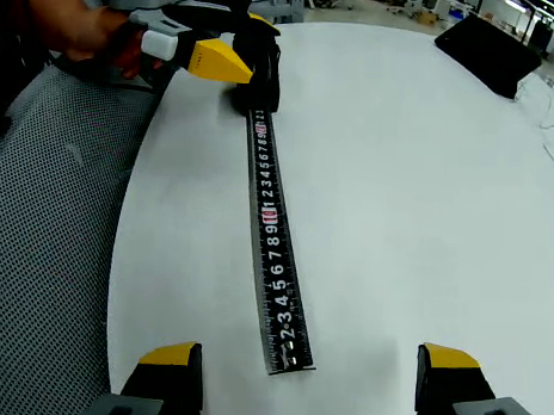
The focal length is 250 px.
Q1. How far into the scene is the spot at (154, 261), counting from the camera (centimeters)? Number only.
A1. 16.8

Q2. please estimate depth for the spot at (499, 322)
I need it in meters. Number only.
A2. 0.113

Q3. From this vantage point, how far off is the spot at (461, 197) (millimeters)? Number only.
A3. 169

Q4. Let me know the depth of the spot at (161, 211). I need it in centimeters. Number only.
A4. 19.0

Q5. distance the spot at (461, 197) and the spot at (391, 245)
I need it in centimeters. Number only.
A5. 8.4

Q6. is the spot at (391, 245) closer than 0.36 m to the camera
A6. yes

